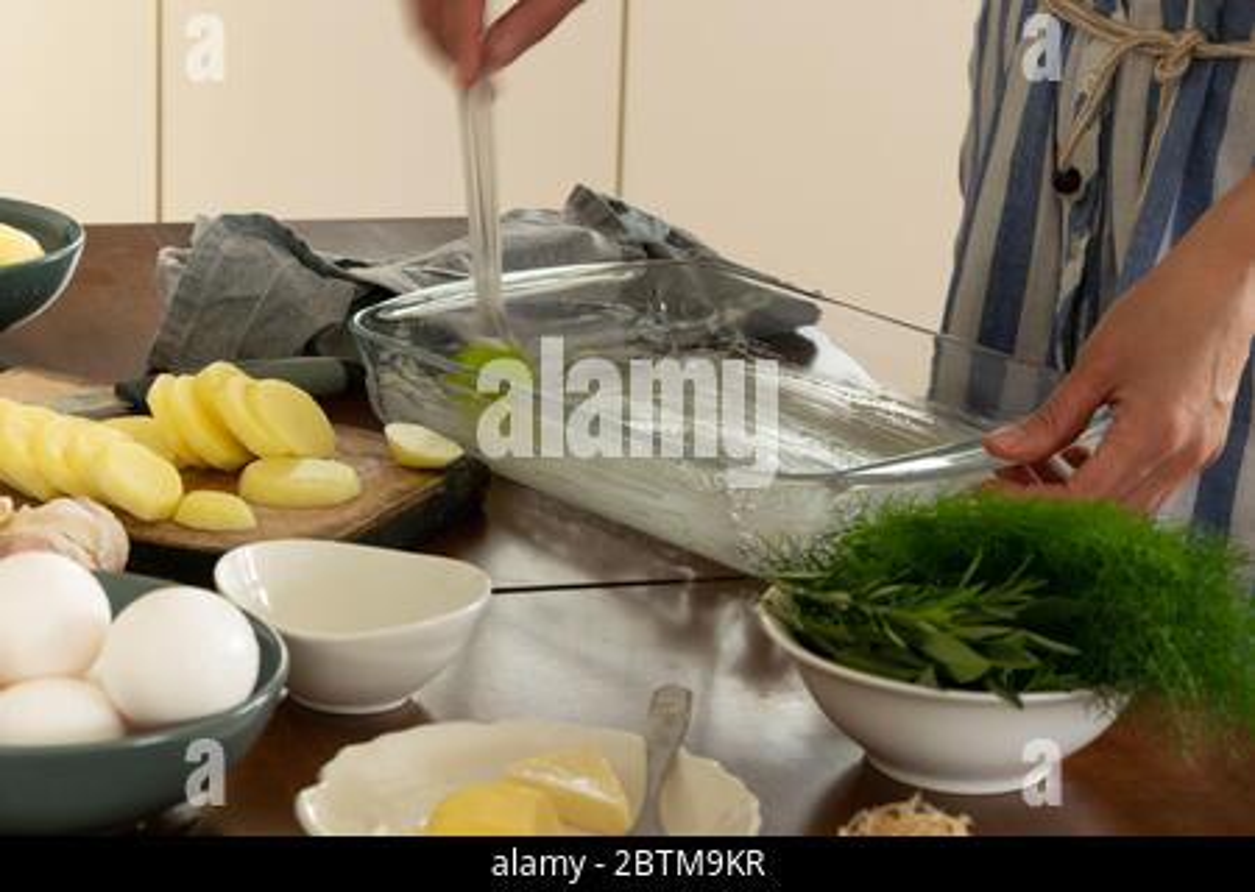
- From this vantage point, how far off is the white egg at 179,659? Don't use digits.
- One hundred twenty-nine centimetres.
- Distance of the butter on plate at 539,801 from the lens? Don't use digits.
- One hundred twenty-nine centimetres.
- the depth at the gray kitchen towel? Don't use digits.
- One hundred eighty-nine centimetres.
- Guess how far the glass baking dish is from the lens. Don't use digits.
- One hundred eighty-six centimetres.
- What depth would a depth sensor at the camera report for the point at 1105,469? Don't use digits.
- One hundred fifty-four centimetres.
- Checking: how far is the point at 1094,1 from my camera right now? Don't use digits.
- One hundred eighty-three centimetres.
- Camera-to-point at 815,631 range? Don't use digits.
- One hundred thirty-eight centimetres.
